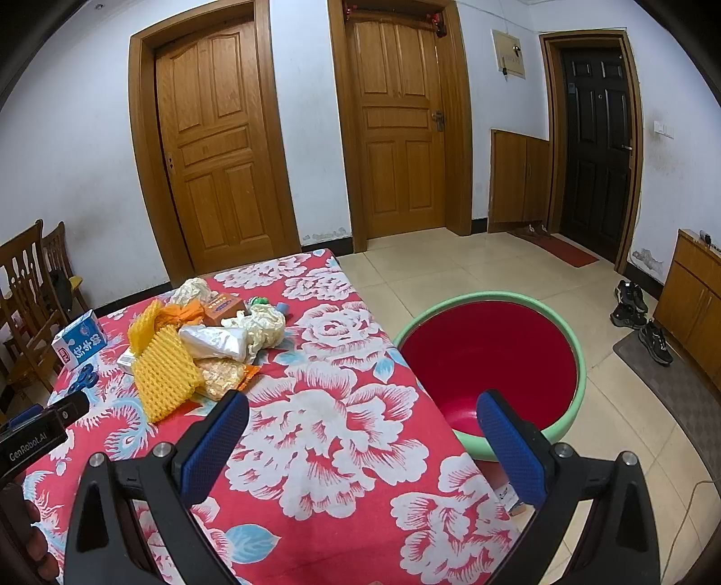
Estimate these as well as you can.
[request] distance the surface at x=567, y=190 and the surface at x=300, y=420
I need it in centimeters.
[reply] ~284.8 cm
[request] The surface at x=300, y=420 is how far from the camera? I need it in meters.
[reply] ~0.211 m
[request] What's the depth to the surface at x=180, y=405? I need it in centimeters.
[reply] ~22.7 cm
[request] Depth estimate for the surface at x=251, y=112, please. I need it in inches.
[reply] ~53.9 in
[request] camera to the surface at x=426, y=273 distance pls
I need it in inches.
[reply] ~62.0 in
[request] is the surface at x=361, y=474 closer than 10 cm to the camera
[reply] No
